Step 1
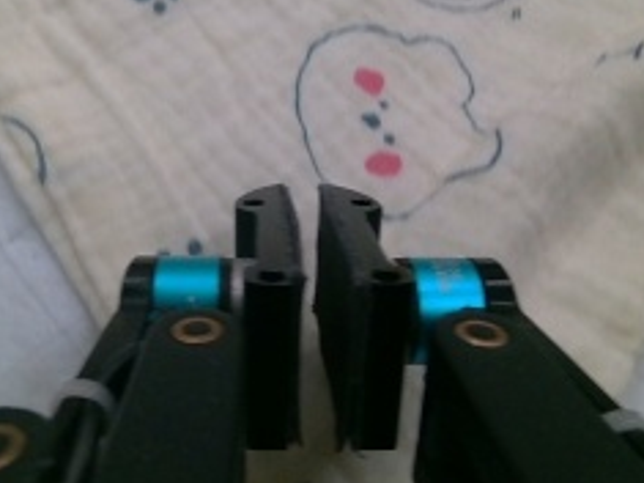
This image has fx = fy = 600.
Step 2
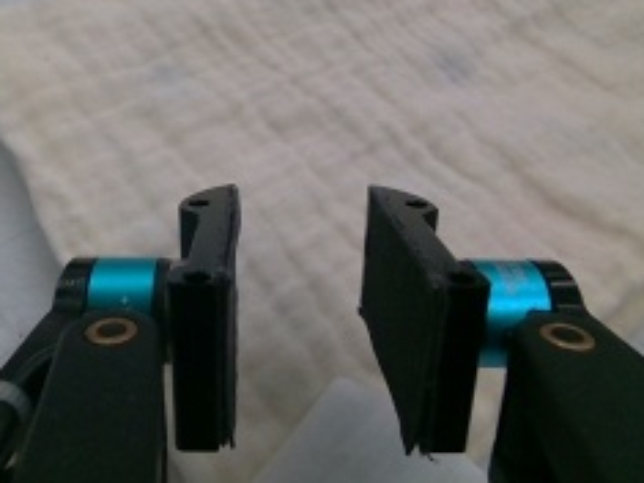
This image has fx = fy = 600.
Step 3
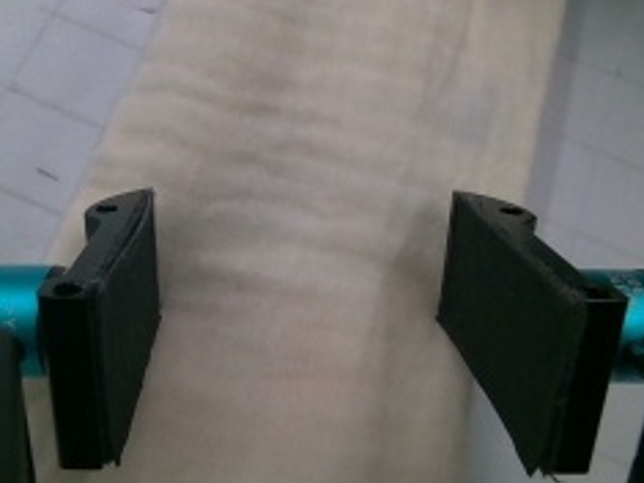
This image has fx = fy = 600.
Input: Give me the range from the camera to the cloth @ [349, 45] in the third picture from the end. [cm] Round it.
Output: 15
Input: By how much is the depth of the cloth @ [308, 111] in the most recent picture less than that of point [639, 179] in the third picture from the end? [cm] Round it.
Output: 4
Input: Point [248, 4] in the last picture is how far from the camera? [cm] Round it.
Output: 12
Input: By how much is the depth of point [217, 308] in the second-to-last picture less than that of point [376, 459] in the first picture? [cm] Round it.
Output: 3
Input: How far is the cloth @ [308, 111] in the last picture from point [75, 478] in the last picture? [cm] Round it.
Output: 7
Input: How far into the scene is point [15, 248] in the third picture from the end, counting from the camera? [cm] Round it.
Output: 11
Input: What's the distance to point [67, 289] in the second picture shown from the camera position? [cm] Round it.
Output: 8
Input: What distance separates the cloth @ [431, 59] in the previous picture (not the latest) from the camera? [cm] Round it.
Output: 19
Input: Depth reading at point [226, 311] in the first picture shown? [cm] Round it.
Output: 8
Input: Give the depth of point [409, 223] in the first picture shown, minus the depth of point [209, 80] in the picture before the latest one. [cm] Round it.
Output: -3
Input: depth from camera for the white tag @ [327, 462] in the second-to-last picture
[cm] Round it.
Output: 12
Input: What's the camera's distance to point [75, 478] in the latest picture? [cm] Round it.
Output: 9
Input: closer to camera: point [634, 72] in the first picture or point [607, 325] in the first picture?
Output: point [607, 325] in the first picture
